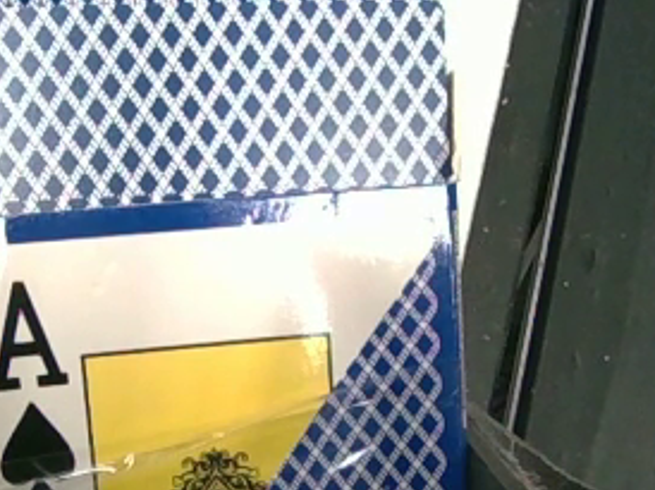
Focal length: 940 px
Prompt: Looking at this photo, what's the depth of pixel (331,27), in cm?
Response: ~12.3 cm

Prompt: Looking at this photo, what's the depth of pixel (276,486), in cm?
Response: ~11.8 cm

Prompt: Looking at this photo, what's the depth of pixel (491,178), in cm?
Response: ~39.6 cm

